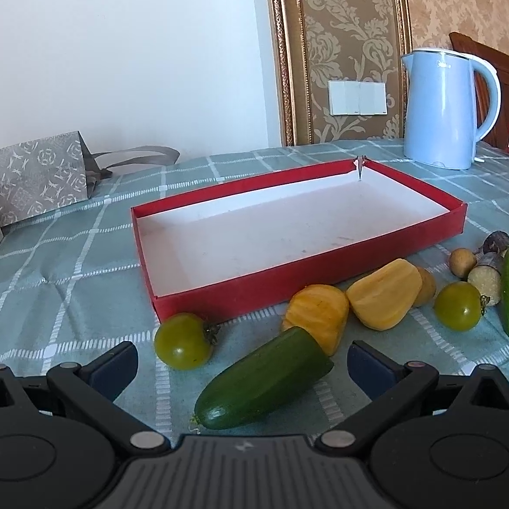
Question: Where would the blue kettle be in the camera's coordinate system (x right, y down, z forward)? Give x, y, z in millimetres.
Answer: 377, -293, 461

